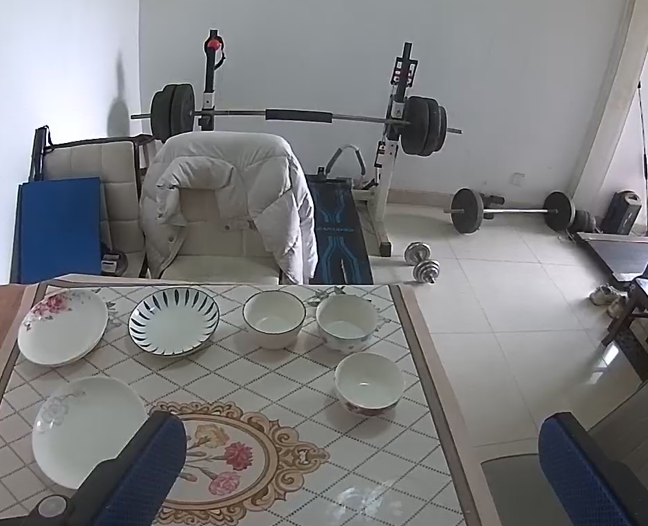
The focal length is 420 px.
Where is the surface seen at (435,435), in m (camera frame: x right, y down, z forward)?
(0.178, 0.279, 0.630)

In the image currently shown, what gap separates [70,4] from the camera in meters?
1.211

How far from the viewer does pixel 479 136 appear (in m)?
2.545

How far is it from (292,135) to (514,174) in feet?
5.066

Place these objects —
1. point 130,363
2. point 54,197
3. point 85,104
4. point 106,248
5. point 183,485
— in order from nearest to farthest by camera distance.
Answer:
1. point 183,485
2. point 130,363
3. point 54,197
4. point 106,248
5. point 85,104

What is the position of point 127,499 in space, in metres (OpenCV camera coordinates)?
(-0.049, 0.055, 0.083)

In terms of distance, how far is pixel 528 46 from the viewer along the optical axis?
7.115 feet

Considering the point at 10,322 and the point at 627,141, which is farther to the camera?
the point at 627,141

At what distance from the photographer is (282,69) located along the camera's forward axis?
87.80 inches

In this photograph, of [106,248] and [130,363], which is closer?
[130,363]

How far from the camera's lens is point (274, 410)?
0.651m

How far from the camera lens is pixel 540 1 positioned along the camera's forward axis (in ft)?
6.520

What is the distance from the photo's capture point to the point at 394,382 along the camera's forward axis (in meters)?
0.677

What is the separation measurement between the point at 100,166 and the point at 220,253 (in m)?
0.531

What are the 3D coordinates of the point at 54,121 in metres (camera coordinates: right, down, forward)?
(-1.033, -0.552, 1.318)

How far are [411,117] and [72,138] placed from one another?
160.2 centimetres

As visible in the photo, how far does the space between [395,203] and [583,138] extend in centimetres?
147.9

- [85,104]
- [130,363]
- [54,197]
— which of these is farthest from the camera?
[85,104]

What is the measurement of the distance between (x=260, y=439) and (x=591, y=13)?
2.971 metres

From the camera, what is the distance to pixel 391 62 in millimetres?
2245

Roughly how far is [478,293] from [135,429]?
6.166 feet

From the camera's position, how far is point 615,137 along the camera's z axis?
242.5 cm

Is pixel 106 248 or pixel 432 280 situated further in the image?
pixel 432 280
